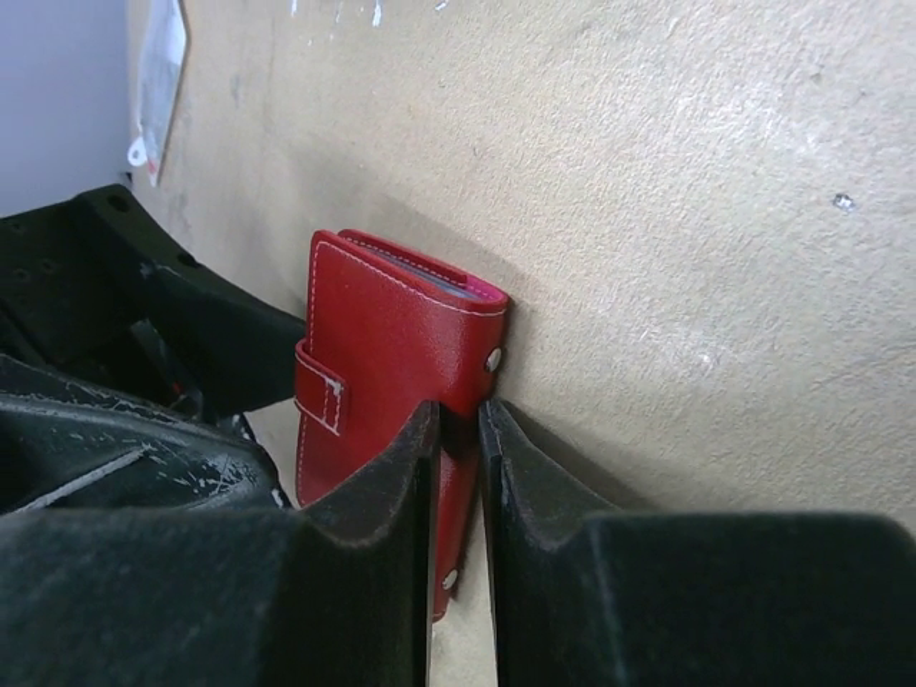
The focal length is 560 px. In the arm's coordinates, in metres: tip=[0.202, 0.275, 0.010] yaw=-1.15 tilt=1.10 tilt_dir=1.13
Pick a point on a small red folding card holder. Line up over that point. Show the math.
Small red folding card holder: pixel (405, 328)
Going straight down, the gripper lands at: (463, 410)
Gap right in the picture ≈ -0.011 m
Gap up in the picture ≈ 0.021 m
Picture right, in the arm's axes = (cos(yaw), sin(yaw)) = (cos(-1.15), sin(-1.15)) = (0.408, -0.913)
Picture up, in the arm's axes = (-sin(yaw), cos(yaw)) = (0.913, 0.408)
Move = gap right * picture right + gap up * picture up = -0.011 * (0.408, -0.913) + 0.021 * (0.913, 0.408) = (0.015, 0.019) m
Goal = tip + move = (0.202, 0.275) + (0.015, 0.019) = (0.217, 0.294) m
Length of the move = sqrt(0.015^2 + 0.019^2) = 0.024 m
Lined up to begin with (within 0.02 m)? 0.024 >= 0.02, so no
